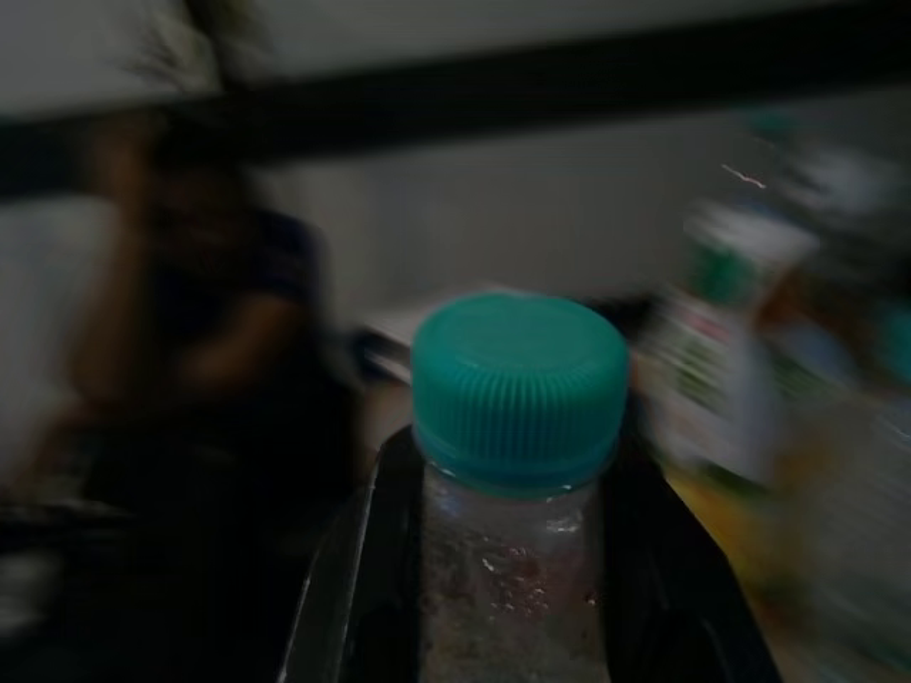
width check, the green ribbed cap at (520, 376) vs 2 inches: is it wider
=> no
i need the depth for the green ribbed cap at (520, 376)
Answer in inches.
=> about 2.5 inches
